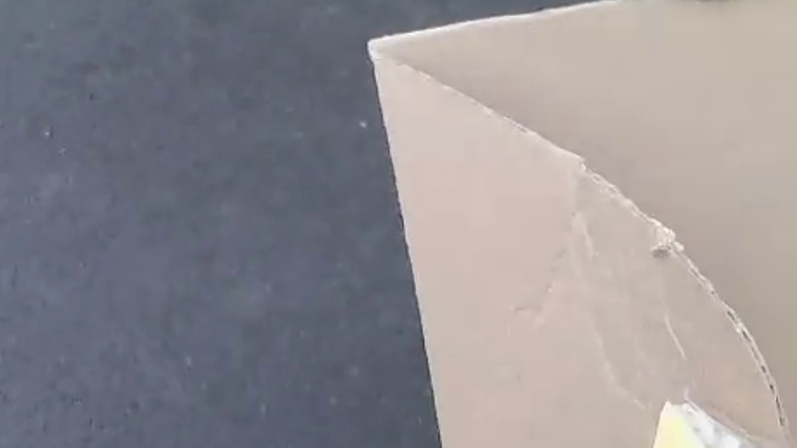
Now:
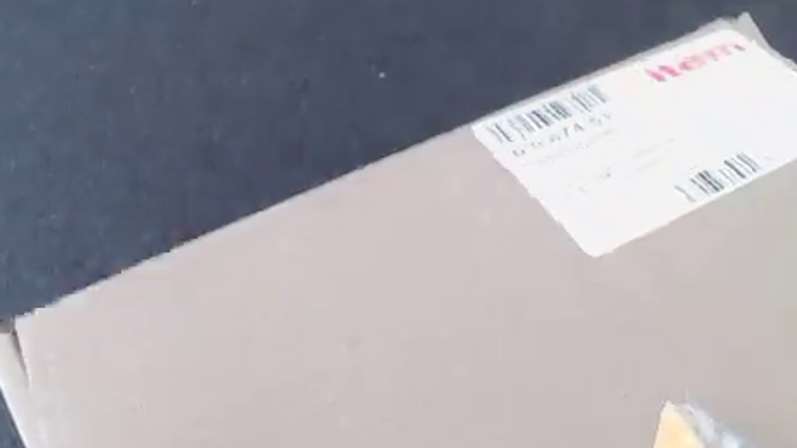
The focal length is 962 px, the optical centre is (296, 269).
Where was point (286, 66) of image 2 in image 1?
hidden
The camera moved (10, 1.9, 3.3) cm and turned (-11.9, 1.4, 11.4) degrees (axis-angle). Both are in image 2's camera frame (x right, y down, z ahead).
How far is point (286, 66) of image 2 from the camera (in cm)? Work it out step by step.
In image 1: hidden, so can't triangulate
Depth ≈ 28.3 cm
